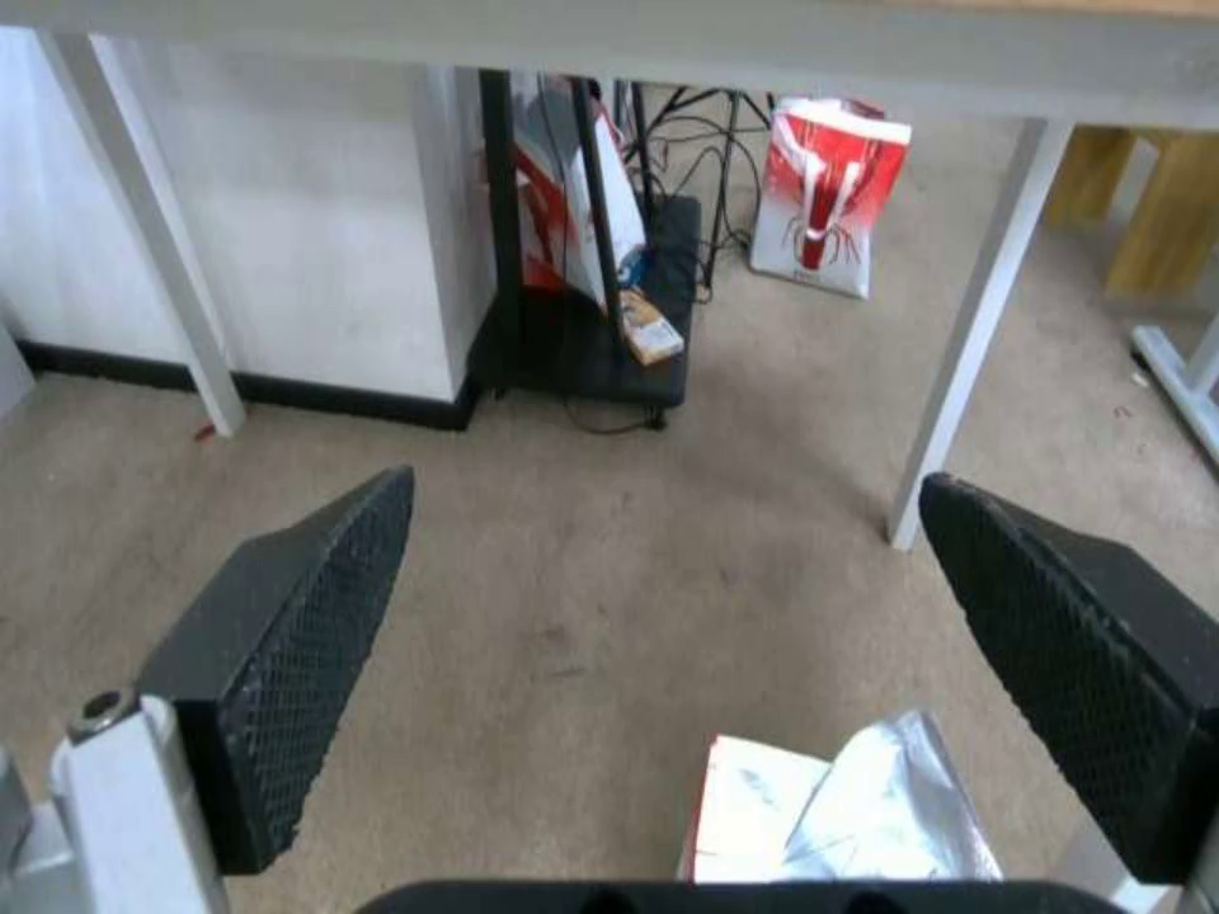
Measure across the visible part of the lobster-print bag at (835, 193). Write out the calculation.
Physical span ≈ 26.2 cm
Opposite edges: (764, 175), (882, 206)
Apparent span = √((882 − 764)² + (206 − 175)²) = 122 px
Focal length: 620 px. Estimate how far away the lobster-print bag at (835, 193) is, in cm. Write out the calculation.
Depth = focal length × physical span ÷ apparent span = 620 × 26.2 ÷ 122 = 133.1 cm
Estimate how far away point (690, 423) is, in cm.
117.3
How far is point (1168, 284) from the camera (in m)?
1.524
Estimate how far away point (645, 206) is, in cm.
148.4
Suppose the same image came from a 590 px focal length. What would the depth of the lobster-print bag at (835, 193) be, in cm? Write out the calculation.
Depth = focal length × physical span ÷ apparent span = 590 × 26.2 ÷ 122 = 126.7 cm
